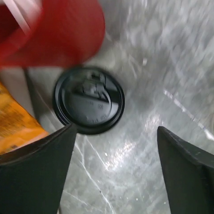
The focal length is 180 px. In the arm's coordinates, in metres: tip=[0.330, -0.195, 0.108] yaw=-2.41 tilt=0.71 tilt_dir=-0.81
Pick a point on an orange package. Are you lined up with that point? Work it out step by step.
Orange package: pixel (3, 121)
Spot straight below the gripper: (121, 110)
Error right in the image ~ -0.122 m
Error up in the image ~ -0.003 m
Image right, in the arm's axes = (cos(yaw), sin(yaw)) = (cos(-2.41), sin(-2.41)) = (-0.744, -0.668)
Image up, in the arm's axes = (-sin(yaw), cos(yaw)) = (0.668, -0.744)
Move = error right * image right + error up * image up = -0.122 * (-0.744, -0.668) + (-0.003) * (0.668, -0.744) = (0.089, 0.084) m
New position = tip + move = (0.330, -0.195) + (0.089, 0.084) = (0.419, -0.111) m
Length of the move = sqrt(0.089**2 + 0.084**2) = 0.122 m
Lined up (within 0.02 m)? 0.122 >= 0.02, so no
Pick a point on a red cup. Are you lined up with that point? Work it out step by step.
Red cup: pixel (48, 31)
Spot straight below the gripper: (121, 110)
Error right in the image ~ -0.037 m
Error up in the image ~ 0.070 m
Image right, in the arm's axes = (cos(yaw), sin(yaw)) = (cos(-2.41), sin(-2.41)) = (-0.744, -0.668)
Image up, in the arm's axes = (-sin(yaw), cos(yaw)) = (0.668, -0.744)
Move = error right * image right + error up * image up = -0.037 * (-0.744, -0.668) + 0.070 * (0.668, -0.744) = (0.074, -0.027) m
New position = tip + move = (0.330, -0.195) + (0.074, -0.027) = (0.404, -0.222) m
Length of the move = sqrt(0.074**2 + (-0.027)**2) = 0.079 m
Lined up (within 0.02 m)? 0.079 >= 0.02, so no
